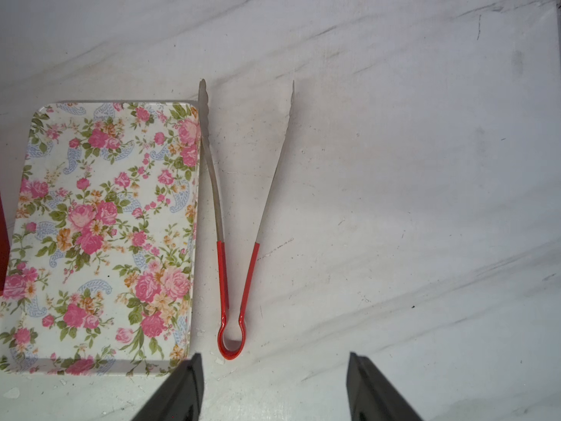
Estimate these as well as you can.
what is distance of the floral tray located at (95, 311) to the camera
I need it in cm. 29.9 cm
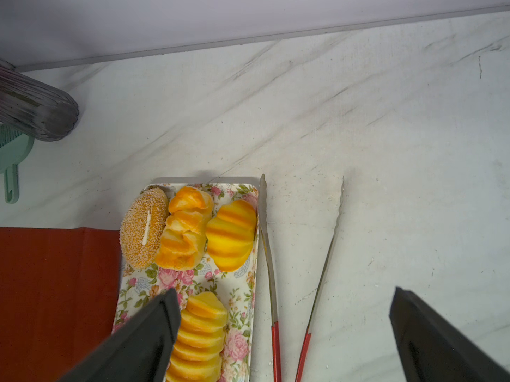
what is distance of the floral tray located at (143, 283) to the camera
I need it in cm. 37.4 cm
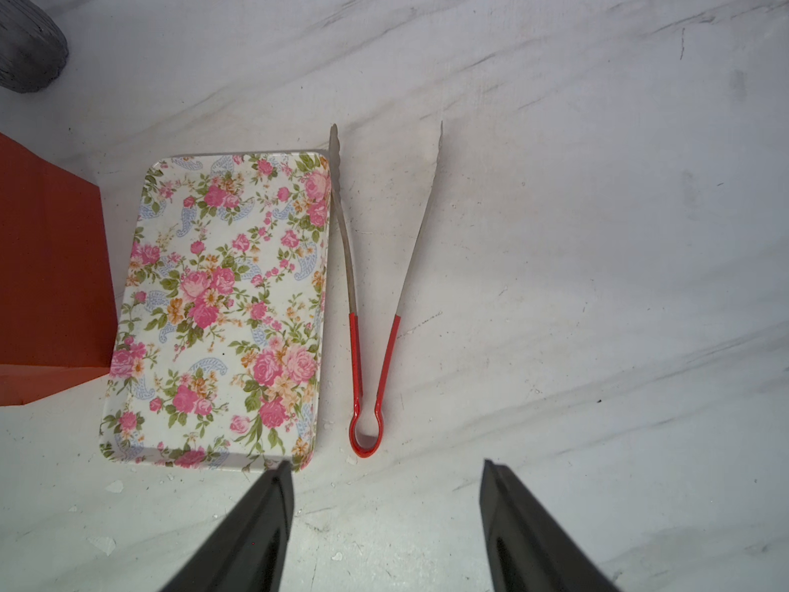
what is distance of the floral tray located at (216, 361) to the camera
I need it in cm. 33.9 cm
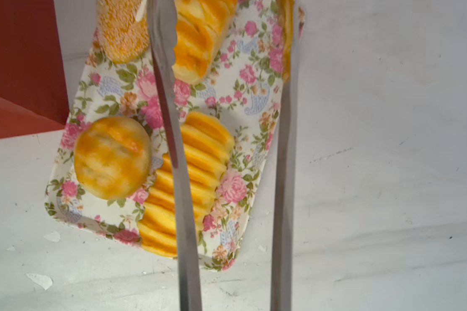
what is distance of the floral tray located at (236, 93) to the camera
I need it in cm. 32.4 cm
